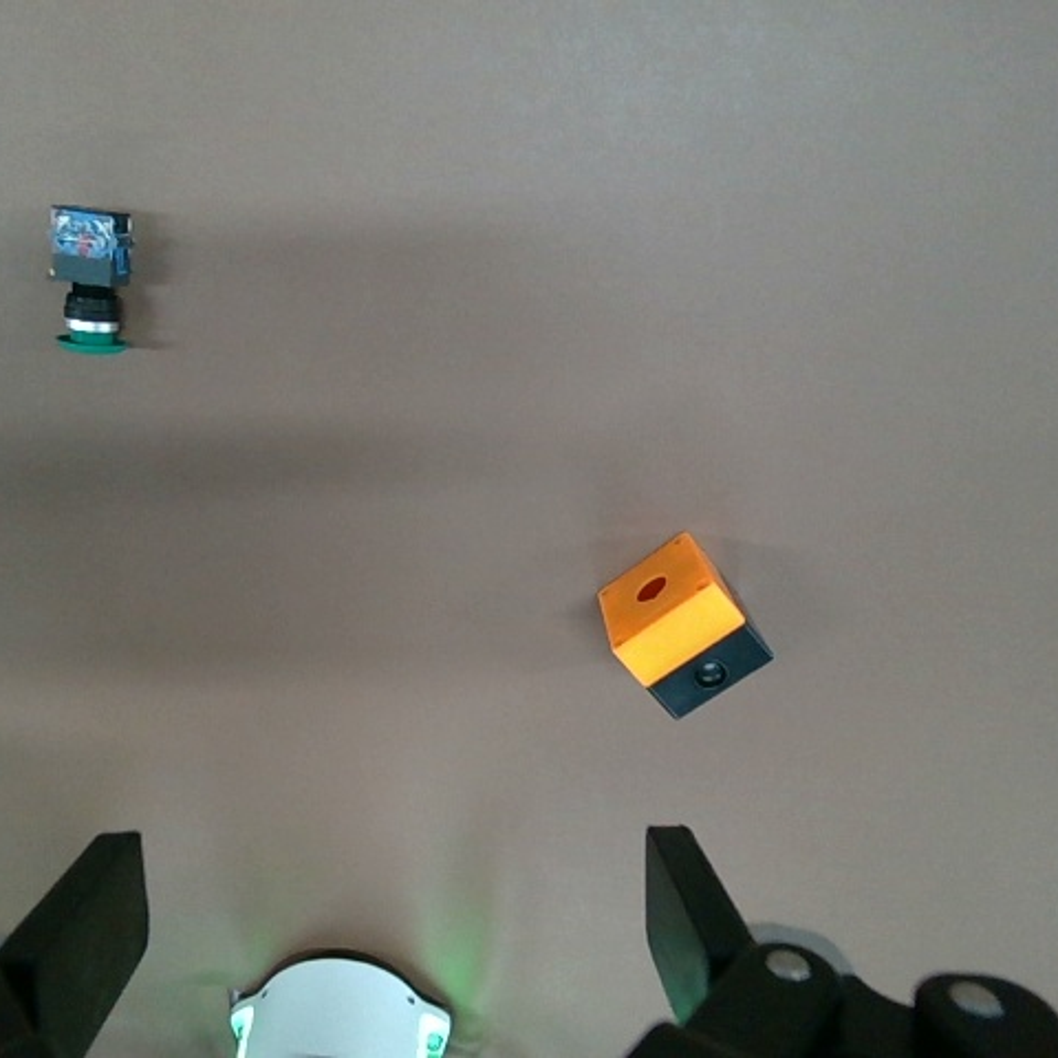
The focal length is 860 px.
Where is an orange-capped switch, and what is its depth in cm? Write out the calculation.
Position in the image: (679, 629)
Edges: (635, 565), (719, 691)
Size in the image = √((719 − 635)² + (691 − 565)²) = 151 px
True size ≈ 9.5 cm
Distance from the camera = focal length × true size ÷ size in the image = 860 × 9.5 ÷ 151 = 54.1 cm
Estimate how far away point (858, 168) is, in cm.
46.1
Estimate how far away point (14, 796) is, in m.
0.66
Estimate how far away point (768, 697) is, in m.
0.60
